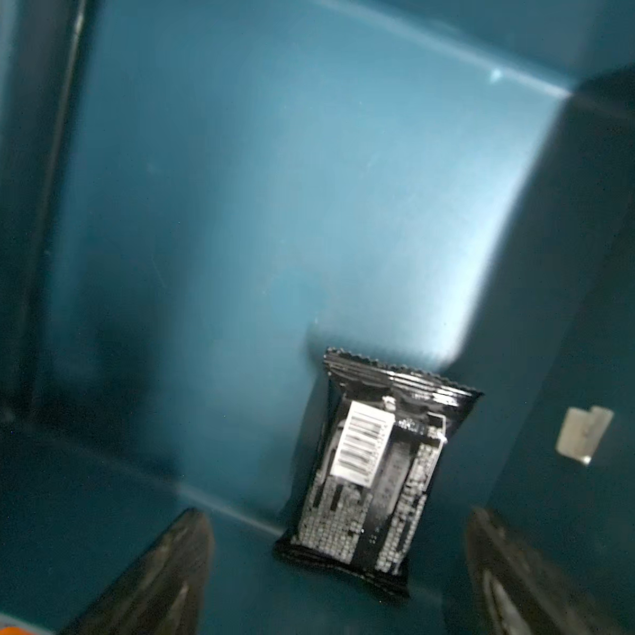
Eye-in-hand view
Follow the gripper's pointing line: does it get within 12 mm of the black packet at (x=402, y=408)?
no

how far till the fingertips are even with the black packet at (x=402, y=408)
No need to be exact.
about 35 mm

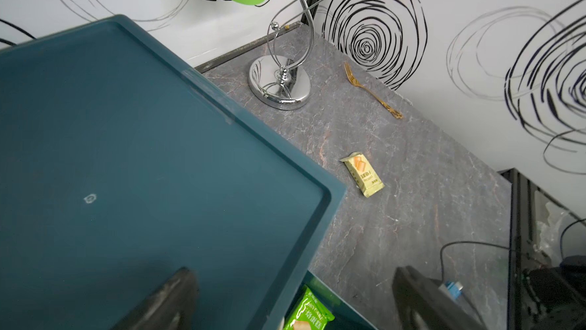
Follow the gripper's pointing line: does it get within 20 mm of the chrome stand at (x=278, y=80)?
no

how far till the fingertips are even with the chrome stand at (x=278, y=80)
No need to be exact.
about 439 mm

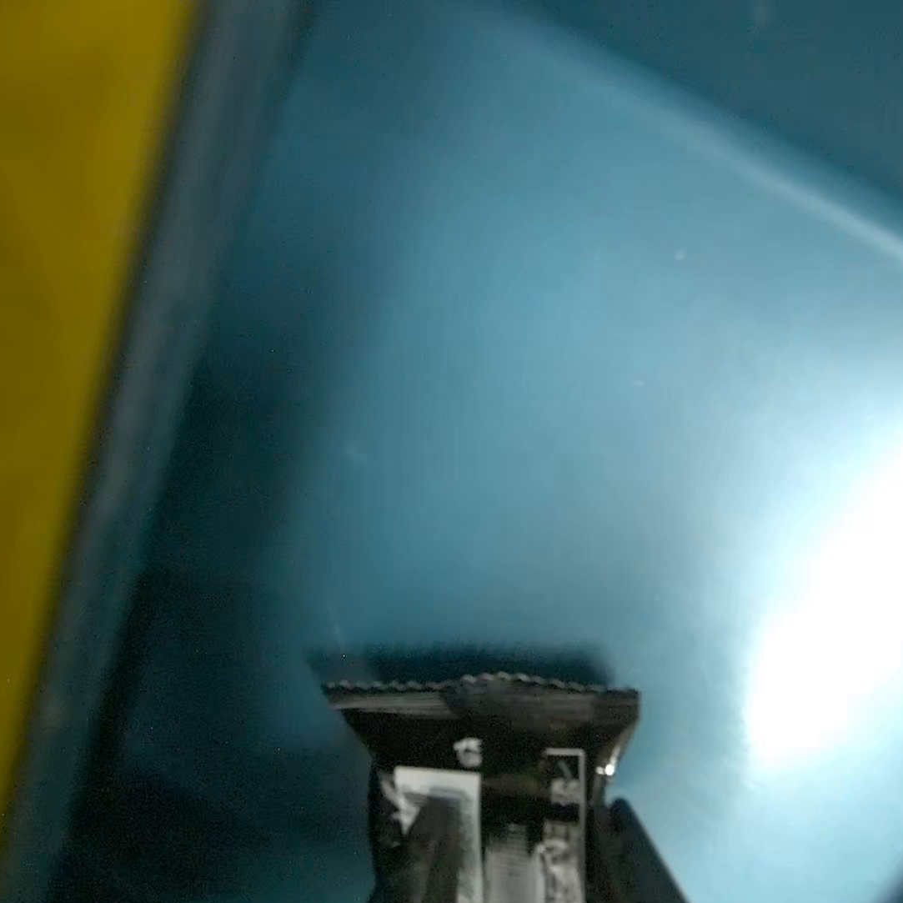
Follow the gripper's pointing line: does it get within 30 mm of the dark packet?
yes

